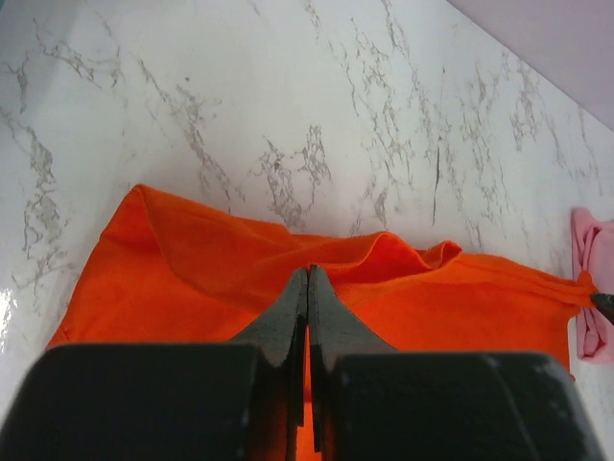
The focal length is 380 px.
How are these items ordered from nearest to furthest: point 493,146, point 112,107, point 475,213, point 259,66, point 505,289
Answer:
point 112,107 < point 259,66 < point 505,289 < point 475,213 < point 493,146

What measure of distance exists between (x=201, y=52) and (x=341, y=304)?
0.248 meters

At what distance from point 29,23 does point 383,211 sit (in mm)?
291

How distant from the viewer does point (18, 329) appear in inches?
8.18

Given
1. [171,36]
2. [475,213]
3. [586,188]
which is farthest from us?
[586,188]

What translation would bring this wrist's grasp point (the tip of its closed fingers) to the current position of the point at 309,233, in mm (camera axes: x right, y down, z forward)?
(-1, -17, 162)

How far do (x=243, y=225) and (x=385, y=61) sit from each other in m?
0.239

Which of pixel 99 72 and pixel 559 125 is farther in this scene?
pixel 559 125

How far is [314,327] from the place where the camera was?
0.089 m

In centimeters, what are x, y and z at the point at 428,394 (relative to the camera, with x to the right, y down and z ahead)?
(1.0, 1.3, 3.1)

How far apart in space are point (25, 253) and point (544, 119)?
0.616m

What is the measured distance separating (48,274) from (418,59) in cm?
39.0

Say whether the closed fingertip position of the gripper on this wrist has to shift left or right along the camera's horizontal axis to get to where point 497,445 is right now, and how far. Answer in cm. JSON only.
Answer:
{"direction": "right", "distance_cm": 1.6}

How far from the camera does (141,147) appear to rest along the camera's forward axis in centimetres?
25.0

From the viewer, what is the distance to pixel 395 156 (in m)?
0.371

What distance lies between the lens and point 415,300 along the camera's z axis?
0.337m

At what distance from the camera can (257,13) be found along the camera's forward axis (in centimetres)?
30.5

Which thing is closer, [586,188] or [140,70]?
[140,70]

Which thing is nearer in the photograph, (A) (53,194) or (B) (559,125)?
(A) (53,194)

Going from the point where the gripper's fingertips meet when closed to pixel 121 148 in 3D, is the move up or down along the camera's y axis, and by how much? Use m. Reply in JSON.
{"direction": "up", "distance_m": 0.073}

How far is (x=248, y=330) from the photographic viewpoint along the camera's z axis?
8.7 cm

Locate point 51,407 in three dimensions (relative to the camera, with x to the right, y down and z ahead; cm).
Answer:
(-2.1, 1.4, 3.0)

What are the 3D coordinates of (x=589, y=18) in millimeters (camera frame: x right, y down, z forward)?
(327, -251, 439)

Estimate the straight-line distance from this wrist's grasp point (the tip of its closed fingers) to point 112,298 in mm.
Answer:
142

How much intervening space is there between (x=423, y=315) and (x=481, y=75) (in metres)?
0.316

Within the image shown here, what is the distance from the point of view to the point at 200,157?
0.270 meters

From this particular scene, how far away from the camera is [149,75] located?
0.256m
